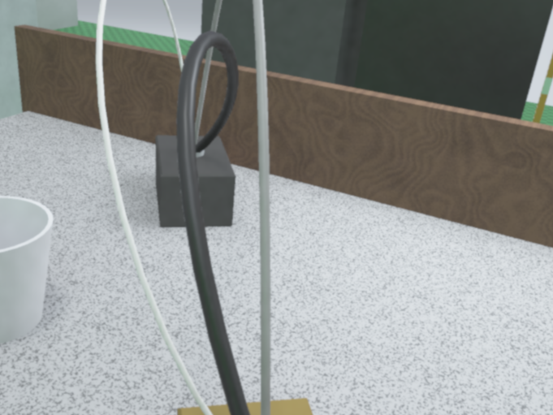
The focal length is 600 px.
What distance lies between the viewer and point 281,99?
0.71 metres

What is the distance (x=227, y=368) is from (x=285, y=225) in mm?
347

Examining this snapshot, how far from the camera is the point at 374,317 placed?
49.4 cm

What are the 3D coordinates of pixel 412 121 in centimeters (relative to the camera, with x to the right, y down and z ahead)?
(14.8, -9.4, 65.6)

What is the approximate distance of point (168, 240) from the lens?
0.58m

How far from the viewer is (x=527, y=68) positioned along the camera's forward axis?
1793 millimetres

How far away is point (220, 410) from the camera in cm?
34.7

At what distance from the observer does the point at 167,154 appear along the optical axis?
62.1 cm

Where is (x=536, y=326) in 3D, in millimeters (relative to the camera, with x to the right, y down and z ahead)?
(218, 100, 505)

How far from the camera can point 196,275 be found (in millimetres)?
291

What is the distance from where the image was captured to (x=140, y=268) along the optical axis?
0.892 ft

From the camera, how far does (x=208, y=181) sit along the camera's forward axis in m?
0.59

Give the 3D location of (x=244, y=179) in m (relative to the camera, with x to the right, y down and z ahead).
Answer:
(-0.039, -0.035, 0.733)

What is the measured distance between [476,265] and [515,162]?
0.394 feet
